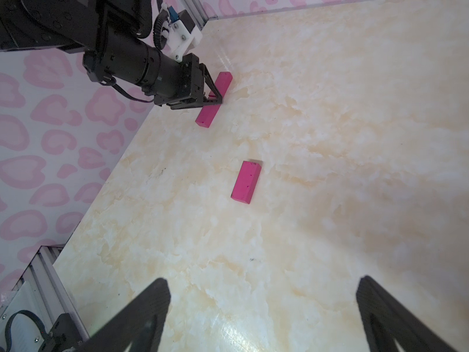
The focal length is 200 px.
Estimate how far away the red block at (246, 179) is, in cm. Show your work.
Physical span ≈ 6.1 cm
Opposite edges: (239, 201), (252, 162)
Apparent span = √((252 - 239)² + (201 - 162)²) = 41 px
Depth = focal length · physical span / apparent span = 200 · 6.1 / 41 = 29.8 cm
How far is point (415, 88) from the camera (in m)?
0.270
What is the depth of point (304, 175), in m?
0.287
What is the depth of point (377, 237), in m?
0.225
